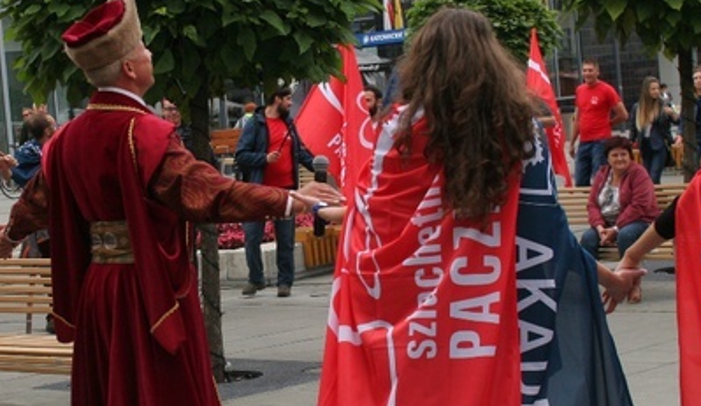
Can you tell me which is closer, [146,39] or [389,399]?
[389,399]

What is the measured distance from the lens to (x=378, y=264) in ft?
15.6

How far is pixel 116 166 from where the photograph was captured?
571cm

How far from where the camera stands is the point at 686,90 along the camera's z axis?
1574 cm

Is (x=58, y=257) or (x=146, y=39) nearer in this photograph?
(x=58, y=257)

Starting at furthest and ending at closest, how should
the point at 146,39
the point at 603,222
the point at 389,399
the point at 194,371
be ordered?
the point at 603,222
the point at 146,39
the point at 194,371
the point at 389,399

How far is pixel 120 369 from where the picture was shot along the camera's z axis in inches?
223

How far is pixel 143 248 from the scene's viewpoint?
5635 millimetres

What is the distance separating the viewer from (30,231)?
6.11 metres

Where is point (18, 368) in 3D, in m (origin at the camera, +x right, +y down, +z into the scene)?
(-1.87, 0.93, 9.36)

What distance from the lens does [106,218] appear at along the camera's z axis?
5.77 metres

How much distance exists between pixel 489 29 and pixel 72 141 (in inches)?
68.6

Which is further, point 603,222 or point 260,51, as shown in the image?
point 603,222

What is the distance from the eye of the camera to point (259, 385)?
10.4 m

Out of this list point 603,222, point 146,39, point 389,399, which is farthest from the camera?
point 603,222

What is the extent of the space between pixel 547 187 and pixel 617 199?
8.44 meters

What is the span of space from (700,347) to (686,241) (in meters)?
0.33

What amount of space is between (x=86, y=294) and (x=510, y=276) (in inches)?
70.3

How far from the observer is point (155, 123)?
18.7 feet

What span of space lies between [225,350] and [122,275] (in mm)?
6582

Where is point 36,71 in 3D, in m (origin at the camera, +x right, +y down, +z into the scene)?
(-1.87, -0.78, 9.91)

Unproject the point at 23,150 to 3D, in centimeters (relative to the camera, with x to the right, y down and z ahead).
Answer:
(-278, -45, 1419)

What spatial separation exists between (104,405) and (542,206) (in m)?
1.86
